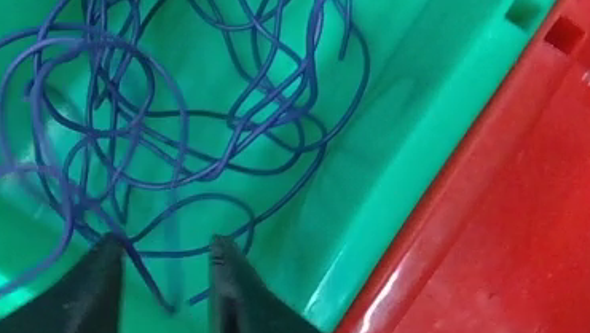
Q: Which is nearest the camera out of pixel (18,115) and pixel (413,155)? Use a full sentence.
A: Comparing pixel (18,115) with pixel (413,155), the nearer to the camera is pixel (413,155).
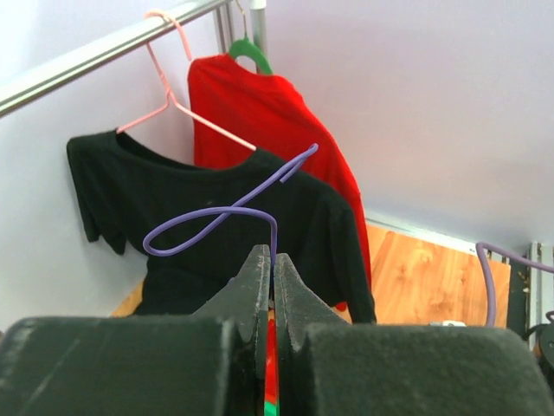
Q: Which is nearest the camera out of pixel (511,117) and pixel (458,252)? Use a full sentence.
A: Comparing pixel (511,117) with pixel (458,252), the nearer to the camera is pixel (511,117).
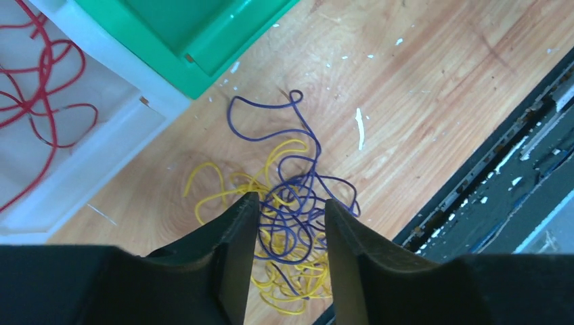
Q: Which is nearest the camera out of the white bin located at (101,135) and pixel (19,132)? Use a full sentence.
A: Comparing the white bin located at (101,135) with pixel (19,132), the nearer to the camera is the white bin located at (101,135).
